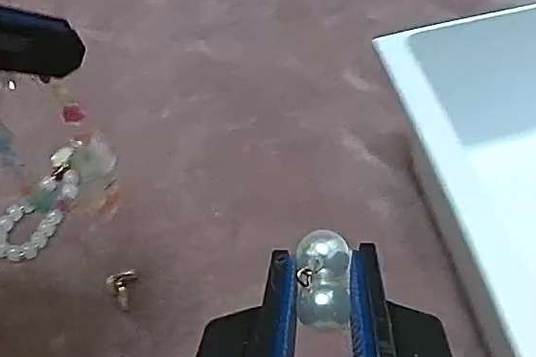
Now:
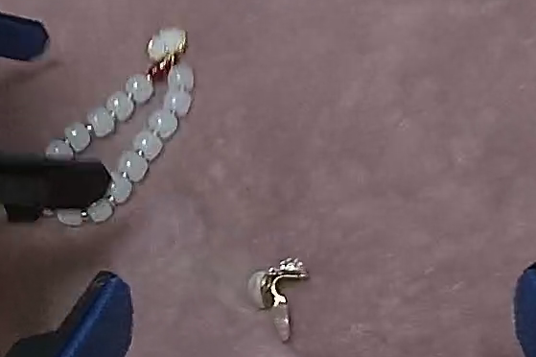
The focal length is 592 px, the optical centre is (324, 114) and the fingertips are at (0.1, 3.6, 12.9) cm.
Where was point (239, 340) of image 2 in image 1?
[103, 313]
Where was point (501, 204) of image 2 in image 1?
[234, 235]
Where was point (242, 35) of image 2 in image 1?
[103, 150]
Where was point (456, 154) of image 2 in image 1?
[214, 210]
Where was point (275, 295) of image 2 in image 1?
[120, 287]
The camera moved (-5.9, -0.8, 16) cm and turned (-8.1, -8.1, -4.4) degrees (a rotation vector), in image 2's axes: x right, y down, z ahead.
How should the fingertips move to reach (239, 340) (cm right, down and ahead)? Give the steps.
Same point in image 1: (103, 313)
Lens distortion: too large to triangulate
Depth by eye ≈ 16.0 cm
Right of the camera ≈ -2.5 cm
Down from the camera ≈ 6.5 cm
From the fingertips = (right, down, depth) - fingertips = (-2.5, 6.5, 16.0) - (0.1, 3.6, 12.9) = (-2.6, 2.9, 3.1) cm
Between the fingers? no
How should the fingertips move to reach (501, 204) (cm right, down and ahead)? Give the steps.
Same point in image 1: (234, 235)
Lens distortion: small
Corrected for the turn = (234, 235) rotated by (8.1, 8.1, 4.4) degrees = (314, 145)
Disparity in x = 314 - 501 = -187 px
Pixels from centre = 314 - 324 = -10 px
Depth = (focal length * move right - pixels from centre * move ahead) / disparity = (592 * (-5.9) - (-10) * 16) / (-187) = (-3492.8 - (-160)) / (-187) = -3332.8 / (-187) = 17.8 cm
Right of the camera ≈ 5.5 cm
Down from the camera ≈ 2.8 cm
From the fingertips = (right, down, depth) - fingertips = (5.5, 2.8, 17.8) - (0.1, 3.6, 12.9) = (5.4, -0.8, 4.9) cm
Between the fingers? no
